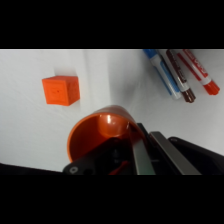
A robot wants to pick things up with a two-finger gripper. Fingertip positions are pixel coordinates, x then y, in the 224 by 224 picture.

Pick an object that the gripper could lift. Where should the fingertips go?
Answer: [[60, 70], [67, 106]]

